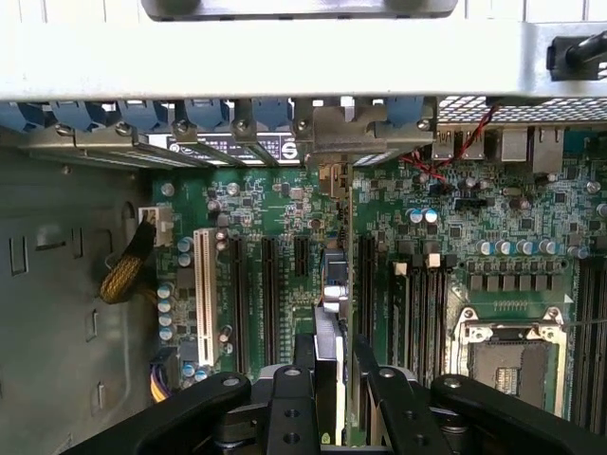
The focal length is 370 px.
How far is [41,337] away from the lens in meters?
0.149

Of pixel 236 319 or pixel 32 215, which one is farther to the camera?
pixel 236 319

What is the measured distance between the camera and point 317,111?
0.413ft

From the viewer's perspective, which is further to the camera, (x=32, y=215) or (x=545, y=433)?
(x=32, y=215)

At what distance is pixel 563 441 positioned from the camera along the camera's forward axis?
75 mm

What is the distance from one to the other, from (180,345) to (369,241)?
0.138 metres

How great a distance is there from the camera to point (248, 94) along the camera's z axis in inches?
3.32

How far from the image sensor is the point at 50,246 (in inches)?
6.09

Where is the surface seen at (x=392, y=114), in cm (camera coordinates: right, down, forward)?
(2.7, -3.6, 11.4)

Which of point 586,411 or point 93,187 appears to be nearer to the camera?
point 93,187

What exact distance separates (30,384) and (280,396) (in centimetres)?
11.3

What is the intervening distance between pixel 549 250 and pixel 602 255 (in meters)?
0.036

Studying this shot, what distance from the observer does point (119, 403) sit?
0.683 ft

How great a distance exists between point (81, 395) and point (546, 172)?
0.266 metres

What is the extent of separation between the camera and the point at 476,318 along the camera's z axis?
242 millimetres

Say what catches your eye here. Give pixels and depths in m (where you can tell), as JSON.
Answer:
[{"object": "gpu", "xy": [335, 283]}, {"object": "motherboard", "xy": [455, 237], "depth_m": 0.238}]

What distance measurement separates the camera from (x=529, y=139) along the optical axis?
206 mm

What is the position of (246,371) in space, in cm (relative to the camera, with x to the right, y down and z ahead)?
(-3.7, 9.2, 24.6)
